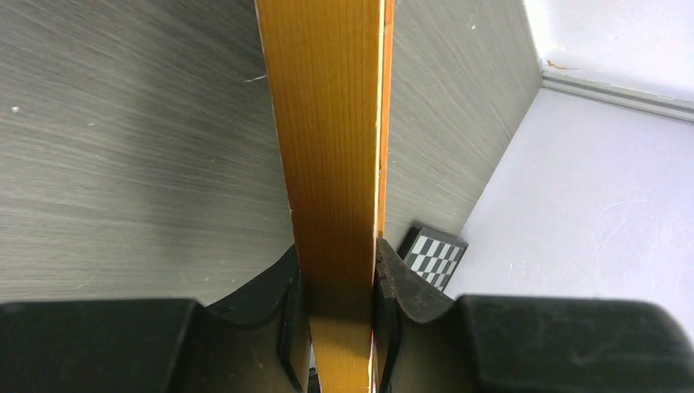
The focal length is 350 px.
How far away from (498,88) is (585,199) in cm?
32.5

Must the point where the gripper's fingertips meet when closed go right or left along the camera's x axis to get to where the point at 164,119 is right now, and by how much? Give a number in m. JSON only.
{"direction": "left", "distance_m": 0.133}

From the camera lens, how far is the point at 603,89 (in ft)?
2.453

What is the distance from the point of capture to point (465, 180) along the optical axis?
28.64 inches

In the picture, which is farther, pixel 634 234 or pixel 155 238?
pixel 634 234

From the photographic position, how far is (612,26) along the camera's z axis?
57.0 centimetres

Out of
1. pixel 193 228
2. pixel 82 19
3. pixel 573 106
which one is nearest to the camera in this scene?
pixel 82 19

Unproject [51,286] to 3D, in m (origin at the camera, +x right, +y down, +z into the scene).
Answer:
(-0.216, 0.064, 0.256)

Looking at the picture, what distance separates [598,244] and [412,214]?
42.6cm

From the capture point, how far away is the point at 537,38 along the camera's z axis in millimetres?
676

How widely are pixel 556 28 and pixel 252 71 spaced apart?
615mm

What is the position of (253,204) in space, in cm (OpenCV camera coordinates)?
(-9.4, 0.6, 35.7)

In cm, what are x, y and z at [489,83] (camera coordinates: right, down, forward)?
(25.0, -20.1, 61.5)

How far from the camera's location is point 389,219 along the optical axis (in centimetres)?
57.0

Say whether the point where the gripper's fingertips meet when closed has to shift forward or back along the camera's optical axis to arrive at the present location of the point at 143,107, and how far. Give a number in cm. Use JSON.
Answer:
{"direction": "forward", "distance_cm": 9.8}

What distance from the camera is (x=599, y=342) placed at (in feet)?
0.106

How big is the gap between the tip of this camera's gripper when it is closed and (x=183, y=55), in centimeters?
19.5

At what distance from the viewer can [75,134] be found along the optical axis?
0.227m

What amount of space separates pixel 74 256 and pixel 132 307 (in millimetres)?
289

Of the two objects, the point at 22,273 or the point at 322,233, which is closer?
the point at 322,233

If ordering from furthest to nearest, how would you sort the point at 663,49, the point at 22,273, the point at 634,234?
the point at 634,234 > the point at 663,49 > the point at 22,273

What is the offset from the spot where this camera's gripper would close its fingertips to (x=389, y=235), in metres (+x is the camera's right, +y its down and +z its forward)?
(0.075, 0.044, 0.448)

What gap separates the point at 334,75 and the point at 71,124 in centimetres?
23.5

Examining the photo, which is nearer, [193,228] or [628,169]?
[193,228]

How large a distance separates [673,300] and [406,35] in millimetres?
700

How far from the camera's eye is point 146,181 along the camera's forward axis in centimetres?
27.2

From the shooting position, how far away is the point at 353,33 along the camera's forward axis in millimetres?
61
